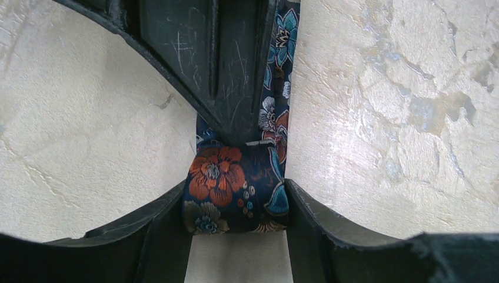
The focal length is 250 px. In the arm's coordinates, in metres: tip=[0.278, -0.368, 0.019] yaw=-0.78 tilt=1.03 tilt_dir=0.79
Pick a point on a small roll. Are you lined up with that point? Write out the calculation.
Small roll: at (234, 193)
Where the gripper would land if it went straight down: (240, 184)
Gap right in the image ≈ -0.001 m
Gap up in the image ≈ -0.006 m
Image right, in the arm's axes = (cos(yaw), sin(yaw)) = (cos(-0.78), sin(-0.78)) = (0.711, -0.703)
Image up, in the arm's axes = (-sin(yaw), cos(yaw)) = (0.703, 0.711)
Move = gap right × image right + gap up × image up = -0.001 × (0.711, -0.703) + (-0.006) × (0.703, 0.711) = (-0.005, -0.004) m
Target = tip + move = (0.278, -0.368) + (-0.005, -0.004) = (0.273, -0.372) m
Length of the move = √((-0.005)² + (-0.004)²) = 0.006 m
Lined up (within 0.02 m)? 0.006 < 0.02, so yes
